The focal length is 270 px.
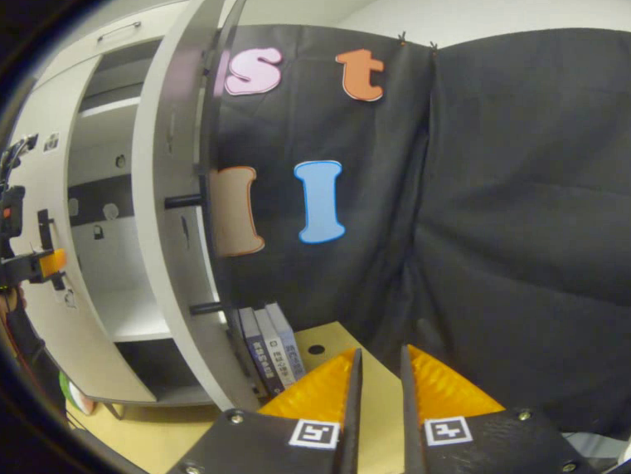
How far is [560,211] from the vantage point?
448 millimetres

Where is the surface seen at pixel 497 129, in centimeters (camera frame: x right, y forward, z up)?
(53.8, 61.6, 38.9)

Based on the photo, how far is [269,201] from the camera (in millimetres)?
862

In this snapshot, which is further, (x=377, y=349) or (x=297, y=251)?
(x=377, y=349)

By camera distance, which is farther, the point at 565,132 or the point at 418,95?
the point at 418,95

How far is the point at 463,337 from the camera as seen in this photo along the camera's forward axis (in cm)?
79.8

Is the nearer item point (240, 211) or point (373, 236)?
point (240, 211)

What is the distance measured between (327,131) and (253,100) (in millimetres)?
293

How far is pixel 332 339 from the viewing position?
90.1 cm

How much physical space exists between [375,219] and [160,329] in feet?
2.611

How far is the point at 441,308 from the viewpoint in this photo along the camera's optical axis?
3.021 feet

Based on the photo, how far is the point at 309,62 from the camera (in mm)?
772

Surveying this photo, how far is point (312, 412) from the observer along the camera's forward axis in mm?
83

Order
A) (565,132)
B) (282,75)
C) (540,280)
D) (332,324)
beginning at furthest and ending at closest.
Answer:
(332,324) → (282,75) → (540,280) → (565,132)

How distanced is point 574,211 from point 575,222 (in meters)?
0.032

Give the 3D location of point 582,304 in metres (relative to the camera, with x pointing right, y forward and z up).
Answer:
(0.656, 0.391, -0.201)

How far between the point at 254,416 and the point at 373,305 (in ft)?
3.604

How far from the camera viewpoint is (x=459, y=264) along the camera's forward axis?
80.9 centimetres

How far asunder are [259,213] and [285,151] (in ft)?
0.804

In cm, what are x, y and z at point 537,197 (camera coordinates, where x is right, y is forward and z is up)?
(57.8, 51.3, 12.7)

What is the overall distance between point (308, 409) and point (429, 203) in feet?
3.200

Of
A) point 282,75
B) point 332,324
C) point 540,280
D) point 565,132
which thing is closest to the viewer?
point 565,132

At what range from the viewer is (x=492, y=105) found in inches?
24.22
